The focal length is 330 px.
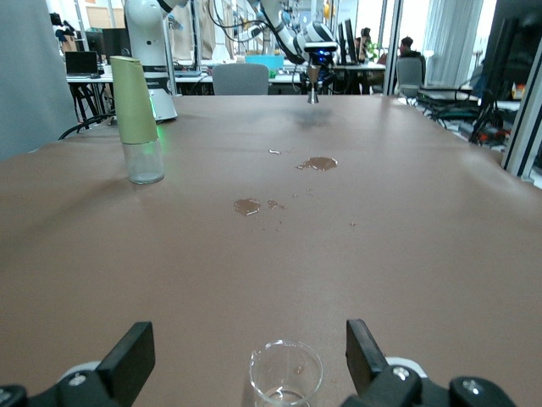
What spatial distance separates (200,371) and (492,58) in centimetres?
131.3

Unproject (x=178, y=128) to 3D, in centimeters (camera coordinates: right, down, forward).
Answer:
(-31.6, -25.5, 109.2)

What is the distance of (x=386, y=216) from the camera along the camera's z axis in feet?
1.739

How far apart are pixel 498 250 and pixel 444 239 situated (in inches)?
2.66

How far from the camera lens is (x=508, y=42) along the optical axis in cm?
103.6

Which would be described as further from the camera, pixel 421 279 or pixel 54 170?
pixel 54 170

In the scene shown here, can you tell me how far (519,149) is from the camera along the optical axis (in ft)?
2.113

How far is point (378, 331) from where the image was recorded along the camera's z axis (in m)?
0.321

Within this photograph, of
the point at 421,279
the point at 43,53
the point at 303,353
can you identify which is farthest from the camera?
the point at 43,53

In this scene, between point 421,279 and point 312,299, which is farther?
point 421,279

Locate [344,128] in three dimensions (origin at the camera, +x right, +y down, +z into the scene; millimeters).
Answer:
(233, -250, 1072)

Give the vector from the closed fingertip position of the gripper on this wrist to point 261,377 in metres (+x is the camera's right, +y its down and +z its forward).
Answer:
(0.001, 0.087, 0.112)

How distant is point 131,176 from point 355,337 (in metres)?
0.627

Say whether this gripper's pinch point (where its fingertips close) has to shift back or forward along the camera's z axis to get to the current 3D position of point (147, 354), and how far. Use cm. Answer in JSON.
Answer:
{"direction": "back", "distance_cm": 2.2}

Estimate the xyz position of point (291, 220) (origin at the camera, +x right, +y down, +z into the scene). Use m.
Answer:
(0.030, 0.025, 0.520)

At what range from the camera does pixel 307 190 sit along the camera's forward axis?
627 mm

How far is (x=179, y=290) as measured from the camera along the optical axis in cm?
37.5

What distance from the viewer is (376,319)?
0.335 meters

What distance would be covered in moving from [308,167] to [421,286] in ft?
1.356

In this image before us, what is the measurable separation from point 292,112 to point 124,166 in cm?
76.2

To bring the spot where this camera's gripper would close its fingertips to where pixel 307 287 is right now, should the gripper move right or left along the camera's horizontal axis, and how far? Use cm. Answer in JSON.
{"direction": "right", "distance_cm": 5.1}

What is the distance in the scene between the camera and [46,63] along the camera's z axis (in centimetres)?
169.0

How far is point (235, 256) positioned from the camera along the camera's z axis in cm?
43.5

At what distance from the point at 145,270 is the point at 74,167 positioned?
490mm

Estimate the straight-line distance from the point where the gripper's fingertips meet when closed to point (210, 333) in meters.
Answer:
0.176

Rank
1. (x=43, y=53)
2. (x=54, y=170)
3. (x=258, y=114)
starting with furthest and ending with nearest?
(x=43, y=53)
(x=258, y=114)
(x=54, y=170)

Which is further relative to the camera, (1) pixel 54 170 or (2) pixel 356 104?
(2) pixel 356 104
